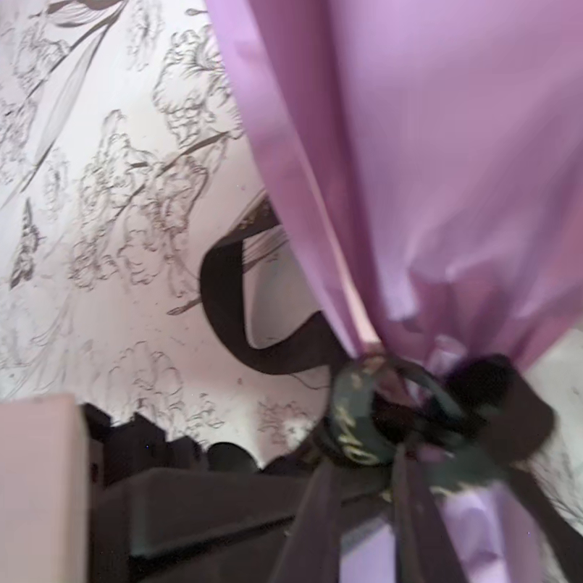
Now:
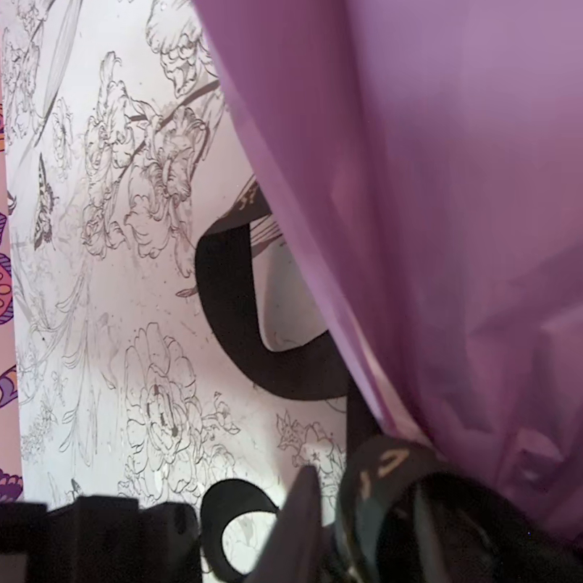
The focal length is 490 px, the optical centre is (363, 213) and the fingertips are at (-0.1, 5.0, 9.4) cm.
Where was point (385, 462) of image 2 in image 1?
[367, 366]
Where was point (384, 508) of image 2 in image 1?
[371, 388]
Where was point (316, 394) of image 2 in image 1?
[295, 373]
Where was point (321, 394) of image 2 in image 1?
[299, 372]
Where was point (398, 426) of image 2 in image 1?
[366, 347]
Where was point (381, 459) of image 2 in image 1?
[364, 365]
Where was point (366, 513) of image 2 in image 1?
[357, 396]
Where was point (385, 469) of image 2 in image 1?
[369, 369]
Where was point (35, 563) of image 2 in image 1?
[99, 452]
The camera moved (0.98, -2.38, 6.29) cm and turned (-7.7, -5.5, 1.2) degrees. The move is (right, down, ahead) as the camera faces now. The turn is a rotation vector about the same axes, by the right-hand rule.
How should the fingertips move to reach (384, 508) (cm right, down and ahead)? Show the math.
In image 1: (371, 388)
Lens distortion: small
Without the rotation = (371, 388) rotated by (7.7, 5.5, -1.2) degrees = (420, 317)
Parallax in y = 317 − 508 = -191 px
Pixels from centre = 317 − 213 = 104 px
Depth = (focal length × move down − pixels from centre × move ahead) / parallax = (490 × (-2.38) − 104 × 6.29) / (-191) = (-1166.2 − 654.16) / (-191) = -1820.36 / (-191) = 9.5 cm
Right of the camera ≈ 0.4 cm
Down from the camera ≈ 5.4 cm
Offset = (right, down, depth) − fingertips = (0.4, 5.4, 9.5) − (-0.1, 5.0, 9.4) = (0.5, 0.4, 0.1) cm
Between the fingers? yes
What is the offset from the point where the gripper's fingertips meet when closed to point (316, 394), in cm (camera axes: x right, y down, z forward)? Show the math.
In image 1: (295, 373)
Lens distortion: small
Without the rotation = (295, 373) rotated by (7.7, 5.5, -1.2) degrees = (347, 303)
Parallax in y = 303 − 394 = -91 px
Pixels from centre = 303 − 213 = 90 px
Depth = (focal length × move down − pixels from centre × move ahead) / parallax = (490 × (-2.38) − 90 × 6.29) / (-91) = (-1166.2 − 566.1) / (-91) = -1732.3 / (-91) = 19.0 cm
Right of the camera ≈ -1.8 cm
Down from the camera ≈ 6.6 cm
Offset = (right, down, depth) − fingertips = (-1.8, 6.6, 19.0) − (-0.1, 5.0, 9.4) = (-1.7, 1.6, 9.6) cm
Between the fingers? no
